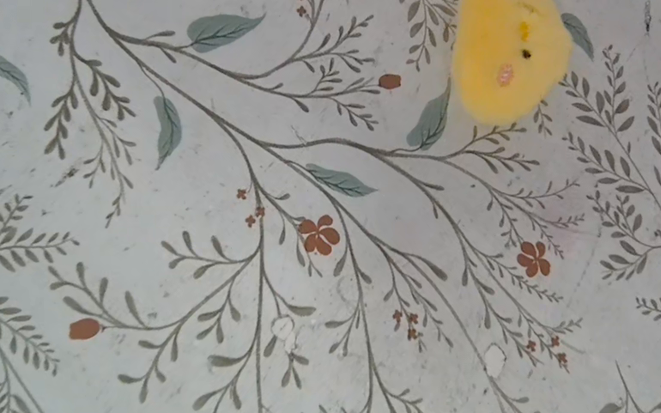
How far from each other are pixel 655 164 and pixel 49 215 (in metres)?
0.249

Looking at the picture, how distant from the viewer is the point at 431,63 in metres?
0.243

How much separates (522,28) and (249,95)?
11.1cm

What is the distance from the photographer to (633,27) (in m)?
0.250

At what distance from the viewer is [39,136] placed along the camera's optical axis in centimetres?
23.0

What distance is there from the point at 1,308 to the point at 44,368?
26mm

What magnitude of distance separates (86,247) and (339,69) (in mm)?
118

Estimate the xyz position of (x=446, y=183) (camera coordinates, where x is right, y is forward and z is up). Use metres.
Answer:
(0.048, 0.236, 0.010)

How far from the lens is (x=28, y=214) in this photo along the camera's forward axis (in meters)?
0.226

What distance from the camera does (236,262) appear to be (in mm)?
227

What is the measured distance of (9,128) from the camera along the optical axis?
23.0 cm

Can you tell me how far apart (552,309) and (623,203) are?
0.177 feet

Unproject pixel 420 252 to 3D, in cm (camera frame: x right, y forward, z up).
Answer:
(3.6, 23.2, -1.7)

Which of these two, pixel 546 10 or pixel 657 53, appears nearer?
pixel 546 10

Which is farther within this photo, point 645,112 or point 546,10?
point 645,112

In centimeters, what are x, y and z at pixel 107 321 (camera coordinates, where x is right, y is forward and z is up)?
(-8.2, 22.2, -3.9)

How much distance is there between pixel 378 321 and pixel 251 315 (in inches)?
1.93

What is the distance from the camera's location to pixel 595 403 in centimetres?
22.8

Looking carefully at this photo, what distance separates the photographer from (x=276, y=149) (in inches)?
9.21

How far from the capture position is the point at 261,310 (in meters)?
0.226

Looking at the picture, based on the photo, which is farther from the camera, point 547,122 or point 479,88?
point 547,122
